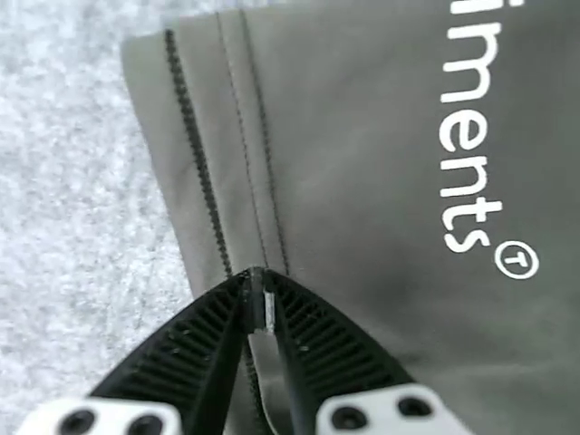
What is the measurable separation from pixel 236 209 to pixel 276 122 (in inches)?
1.13

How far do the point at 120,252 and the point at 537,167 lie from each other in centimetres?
13.1

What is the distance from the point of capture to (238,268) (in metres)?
0.131

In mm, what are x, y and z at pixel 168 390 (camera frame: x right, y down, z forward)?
(-22, 35, 82)

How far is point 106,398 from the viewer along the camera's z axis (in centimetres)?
7.9

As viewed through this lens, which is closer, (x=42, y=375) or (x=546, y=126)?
(x=546, y=126)

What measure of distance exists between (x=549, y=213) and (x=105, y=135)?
5.30 inches

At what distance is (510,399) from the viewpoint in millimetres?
133

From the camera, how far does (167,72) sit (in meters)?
0.116

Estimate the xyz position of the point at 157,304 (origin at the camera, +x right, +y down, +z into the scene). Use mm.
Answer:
(-42, 31, 143)

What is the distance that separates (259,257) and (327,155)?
0.125ft

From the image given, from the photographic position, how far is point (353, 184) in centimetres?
12.2

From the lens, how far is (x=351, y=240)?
12.7cm

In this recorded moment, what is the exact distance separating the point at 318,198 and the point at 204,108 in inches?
1.67

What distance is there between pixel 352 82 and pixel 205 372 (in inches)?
3.26

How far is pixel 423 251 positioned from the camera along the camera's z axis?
127mm

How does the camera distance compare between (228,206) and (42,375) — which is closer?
(228,206)

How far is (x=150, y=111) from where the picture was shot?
12.1 centimetres

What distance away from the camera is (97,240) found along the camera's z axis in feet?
0.445

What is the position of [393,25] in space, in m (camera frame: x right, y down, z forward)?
(0.030, -0.050, 0.109)

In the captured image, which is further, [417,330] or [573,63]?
[417,330]
